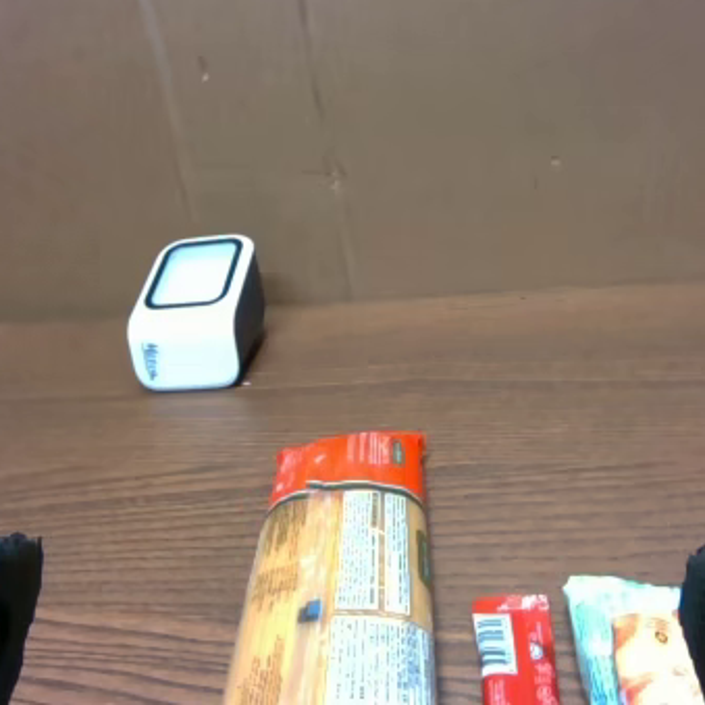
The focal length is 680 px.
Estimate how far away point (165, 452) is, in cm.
46.3
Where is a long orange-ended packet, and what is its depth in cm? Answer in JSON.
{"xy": [333, 645], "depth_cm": 26.3}
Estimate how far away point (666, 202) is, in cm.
55.5
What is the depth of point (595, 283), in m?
0.597
